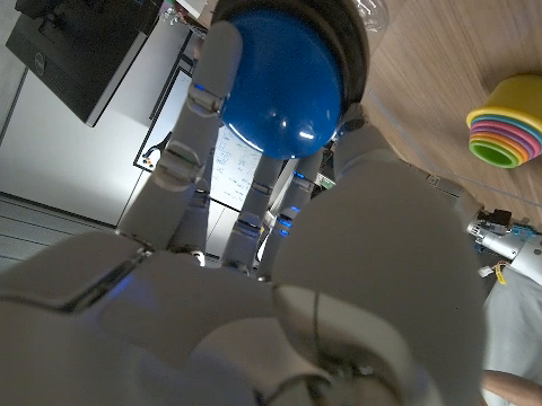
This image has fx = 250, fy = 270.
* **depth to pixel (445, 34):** 283 mm
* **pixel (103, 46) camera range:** 780 mm
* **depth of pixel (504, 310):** 1082 mm
